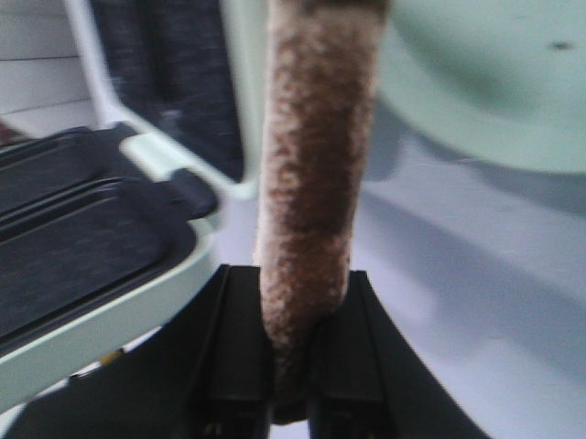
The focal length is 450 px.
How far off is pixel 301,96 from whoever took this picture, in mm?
around 68 millimetres
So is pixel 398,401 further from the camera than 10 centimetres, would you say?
no
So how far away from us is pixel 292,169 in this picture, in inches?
around 3 inches
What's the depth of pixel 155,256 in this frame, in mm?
around 226 millimetres
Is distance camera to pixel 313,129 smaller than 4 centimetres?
no
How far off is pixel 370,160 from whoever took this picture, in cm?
around 24 centimetres
